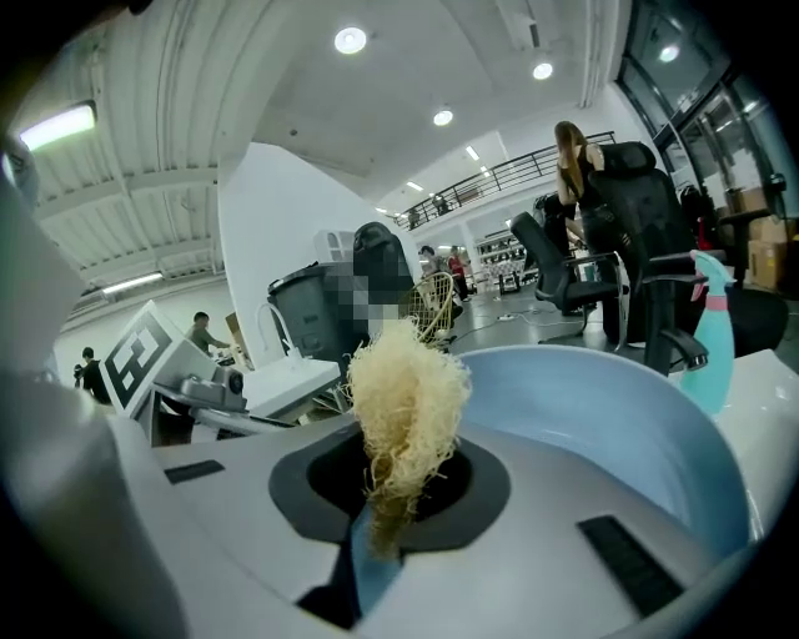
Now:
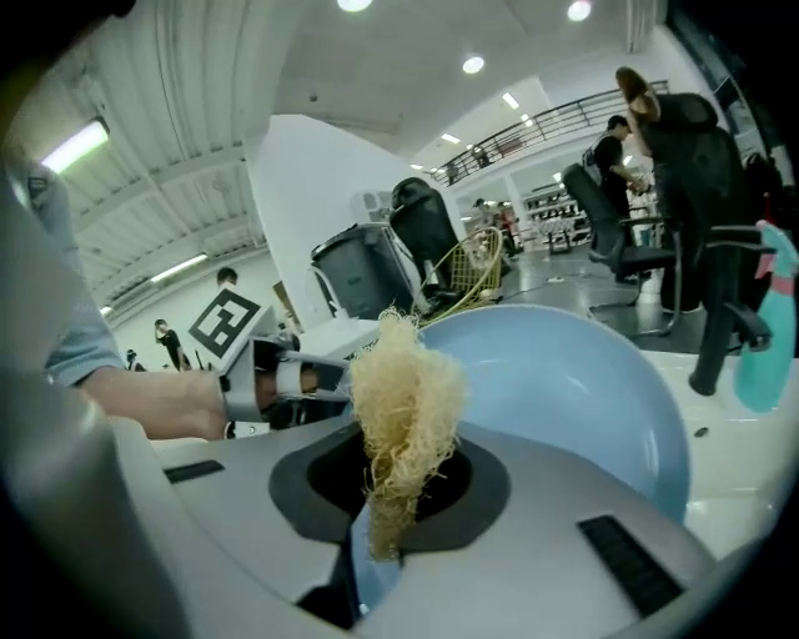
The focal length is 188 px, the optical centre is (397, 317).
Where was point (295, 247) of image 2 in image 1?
[253, 281]
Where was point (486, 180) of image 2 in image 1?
[443, 226]
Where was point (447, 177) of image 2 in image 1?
[409, 222]
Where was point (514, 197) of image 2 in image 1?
[469, 243]
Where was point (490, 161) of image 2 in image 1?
[448, 209]
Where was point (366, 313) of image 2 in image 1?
[320, 353]
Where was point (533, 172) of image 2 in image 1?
[487, 220]
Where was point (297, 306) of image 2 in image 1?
[249, 341]
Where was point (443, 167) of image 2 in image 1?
[406, 213]
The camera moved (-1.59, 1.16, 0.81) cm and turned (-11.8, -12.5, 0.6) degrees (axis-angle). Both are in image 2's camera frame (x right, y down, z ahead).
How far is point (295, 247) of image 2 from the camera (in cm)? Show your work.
Same point in image 1: (253, 281)
Lens distortion: too large to triangulate
Depth by eye ≈ 143.7 cm
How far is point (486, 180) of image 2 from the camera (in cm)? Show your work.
Same point in image 1: (443, 226)
Lens distortion: too large to triangulate
Depth by eye ≈ 429.2 cm
